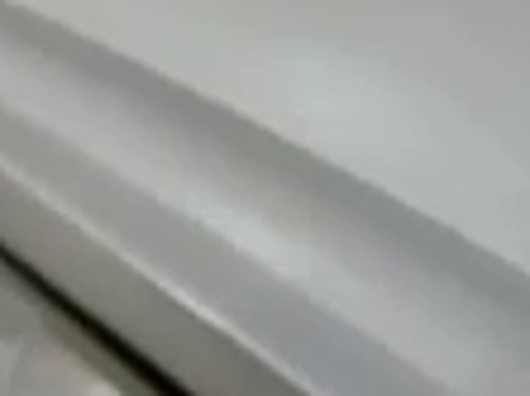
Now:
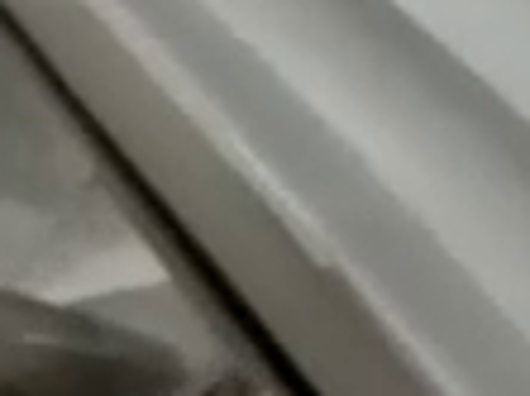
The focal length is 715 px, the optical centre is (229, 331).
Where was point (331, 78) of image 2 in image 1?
[212, 192]
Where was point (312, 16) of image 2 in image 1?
[183, 141]
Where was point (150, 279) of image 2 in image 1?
out of view
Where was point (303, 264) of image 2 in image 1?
[241, 356]
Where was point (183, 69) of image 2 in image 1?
[88, 214]
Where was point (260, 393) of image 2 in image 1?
out of view
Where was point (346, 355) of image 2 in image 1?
out of view
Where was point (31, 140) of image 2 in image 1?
out of view
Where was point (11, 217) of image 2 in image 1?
out of view
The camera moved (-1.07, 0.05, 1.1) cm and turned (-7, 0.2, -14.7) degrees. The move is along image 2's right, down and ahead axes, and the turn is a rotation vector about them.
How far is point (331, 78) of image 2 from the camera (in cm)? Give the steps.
Same point in image 1: (212, 192)
Lens distortion: too large to triangulate
Depth by eye ≈ 10.4 cm
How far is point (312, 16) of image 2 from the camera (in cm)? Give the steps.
Same point in image 1: (183, 141)
Lens distortion: too large to triangulate
Depth by eye ≈ 10.5 cm
